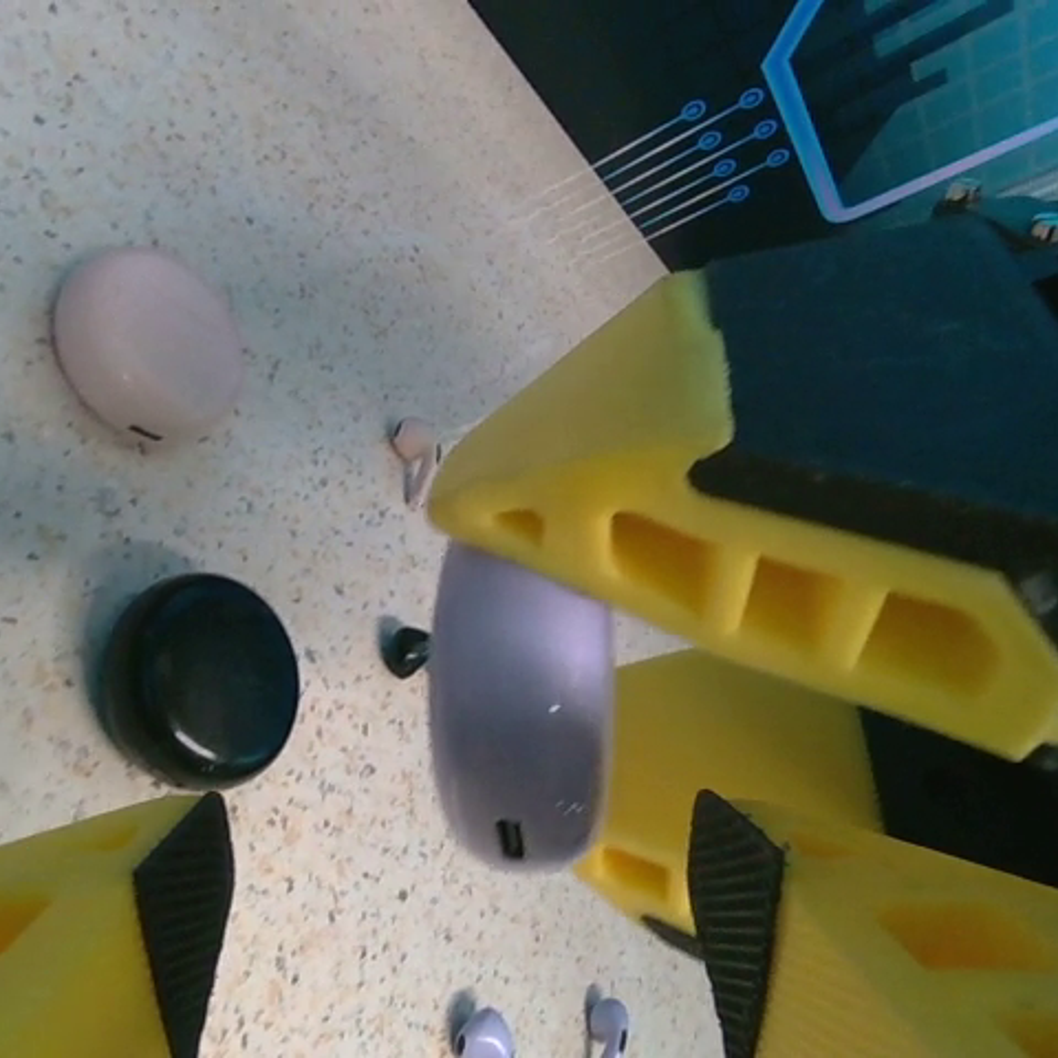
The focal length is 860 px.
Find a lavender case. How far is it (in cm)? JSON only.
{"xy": [516, 706], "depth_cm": 8.9}
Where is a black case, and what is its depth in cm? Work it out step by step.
Location: (201, 679)
Edge pixels: (116, 619), (286, 741)
Apparent size = √((286 - 116)² + (741 - 619)²) = 209 px
Real size ≈ 4.7 cm
Depth = focal length · real size / apparent size = 860 · 4.7 / 209 = 19.3 cm
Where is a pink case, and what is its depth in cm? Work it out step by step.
Location: (146, 342)
Edge pixels: (68, 266), (221, 419)
Apparent size = √((221 - 68)² + (419 - 266)²) = 216 px
Real size ≈ 4.9 cm
Depth = focal length · real size / apparent size = 860 · 4.9 / 216 = 19.5 cm
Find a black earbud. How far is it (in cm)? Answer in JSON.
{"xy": [404, 653], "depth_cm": 26.7}
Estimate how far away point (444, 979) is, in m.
0.25
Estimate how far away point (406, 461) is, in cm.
31.7
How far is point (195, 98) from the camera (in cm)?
27.5
